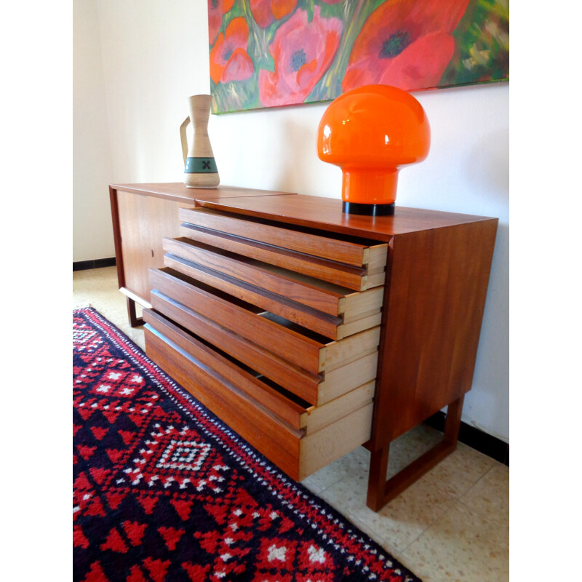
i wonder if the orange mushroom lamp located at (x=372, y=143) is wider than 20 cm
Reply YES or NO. YES
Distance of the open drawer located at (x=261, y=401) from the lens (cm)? Maybe 158.2 cm.
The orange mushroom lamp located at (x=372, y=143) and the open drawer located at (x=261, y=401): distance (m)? Around 0.773 m, point to point.
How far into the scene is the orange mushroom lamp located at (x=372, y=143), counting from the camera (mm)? About 1538 mm.
